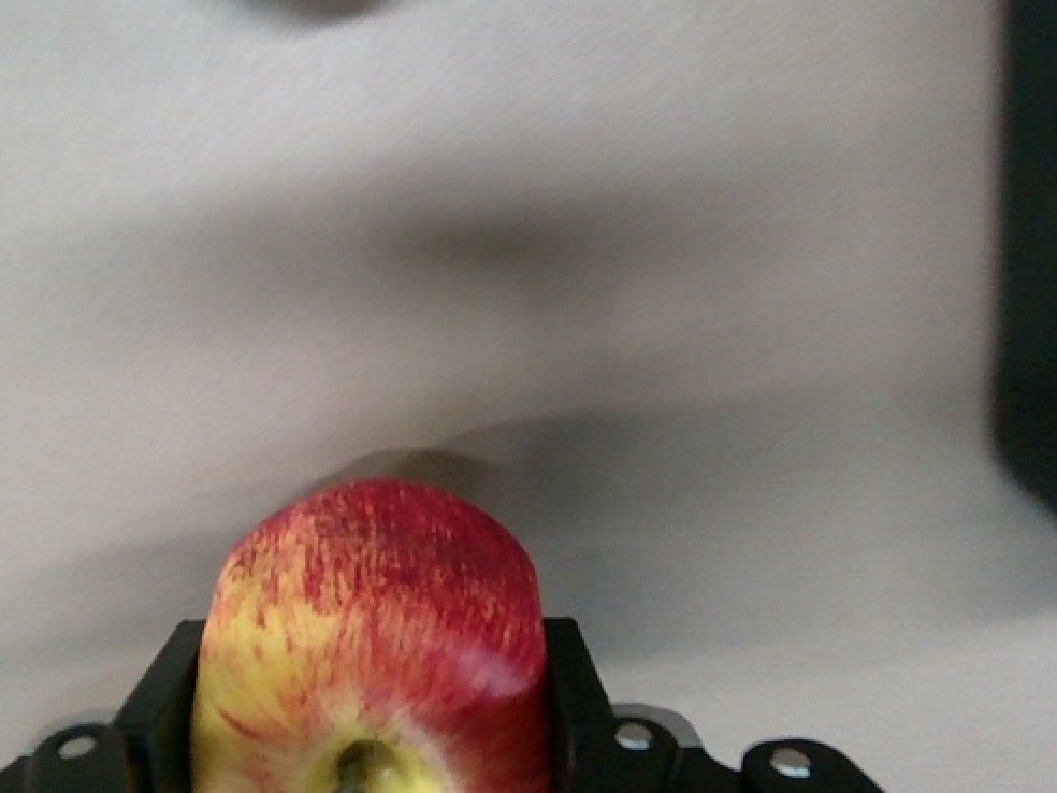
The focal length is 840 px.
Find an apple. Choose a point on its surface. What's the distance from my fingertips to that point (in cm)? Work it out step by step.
Where the fingertips would meet: pixel (379, 659), depth ~ 16.4 cm
Apple: pixel (370, 712), depth ~ 12.8 cm
Forward = object depth - fingertip depth = 12.8 - 16.4 = -3.6 cm
Right of the fingertips ~ 0.1 cm
Down from the fingertips ~ -0.6 cm
Total distance = sqrt(forward**2 + right**2 + down**2) = sqrt((-3.6)**2 + 0.1**2 + (-0.6)**2) = 3.7 cm
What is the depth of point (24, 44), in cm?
16.0
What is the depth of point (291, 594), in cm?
13.5
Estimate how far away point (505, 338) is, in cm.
18.0
